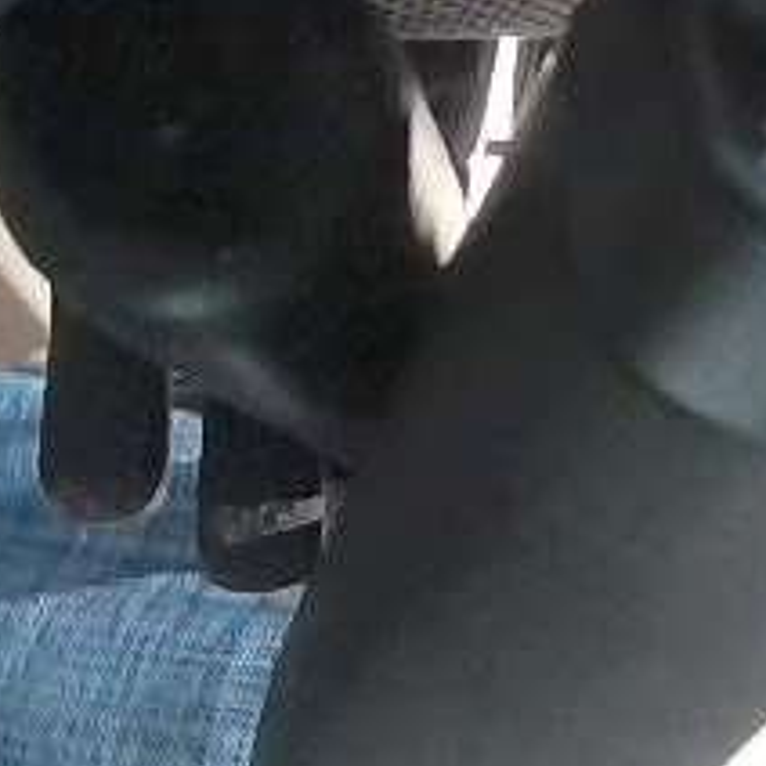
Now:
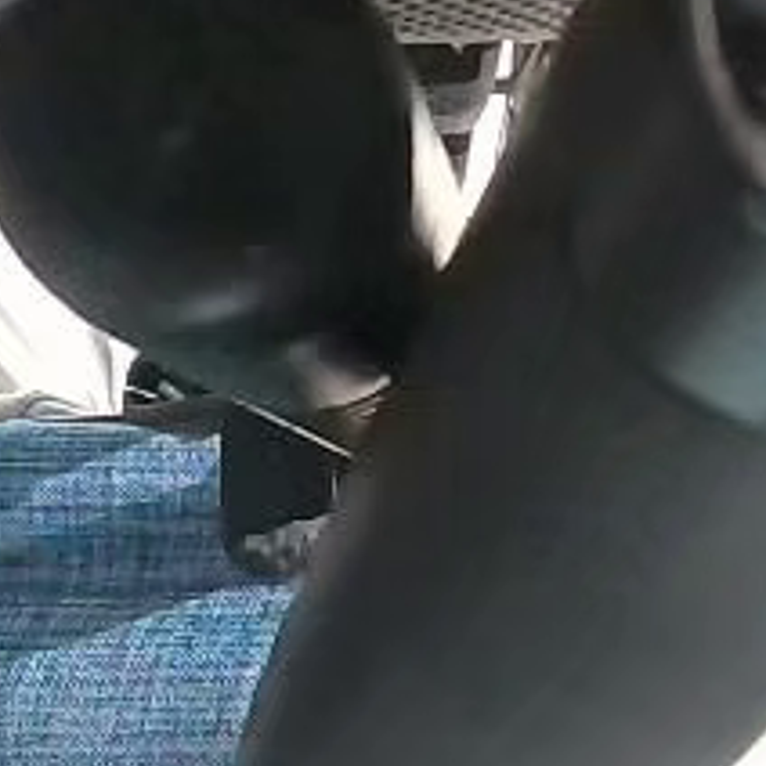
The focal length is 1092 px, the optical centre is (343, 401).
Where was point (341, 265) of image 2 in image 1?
on the gripper
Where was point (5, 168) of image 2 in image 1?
on the gripper
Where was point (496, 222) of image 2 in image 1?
on the gripper
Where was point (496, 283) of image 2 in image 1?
on the gripper
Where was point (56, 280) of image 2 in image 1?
on the gripper
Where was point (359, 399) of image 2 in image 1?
on the gripper
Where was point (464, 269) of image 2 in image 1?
on the gripper
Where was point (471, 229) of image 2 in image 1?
on the gripper
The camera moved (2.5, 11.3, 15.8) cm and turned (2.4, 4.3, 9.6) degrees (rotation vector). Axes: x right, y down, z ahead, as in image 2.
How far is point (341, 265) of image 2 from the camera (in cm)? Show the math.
In image 1: it moves with the camera, so can't triangulate
Estimated depth ≈ 7.3 cm
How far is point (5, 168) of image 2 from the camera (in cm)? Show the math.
In image 1: it moves with the camera, so can't triangulate
Estimated depth ≈ 7.0 cm
